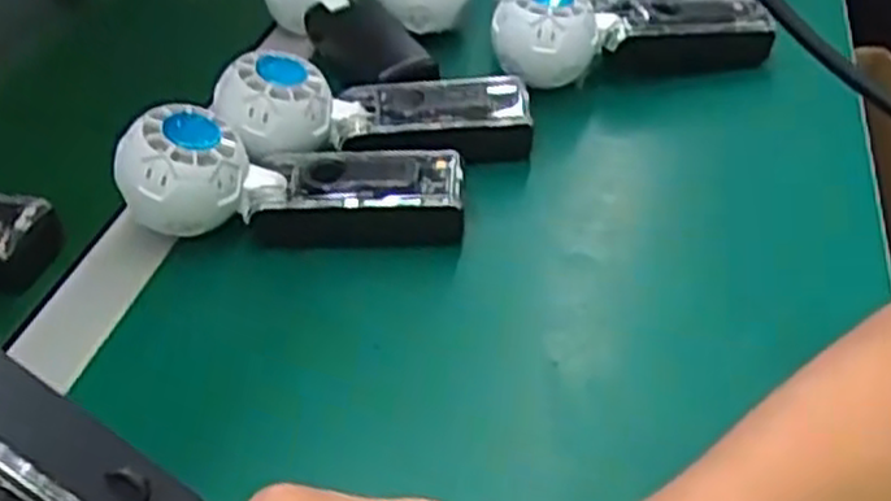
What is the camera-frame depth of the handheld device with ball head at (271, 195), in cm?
46.6
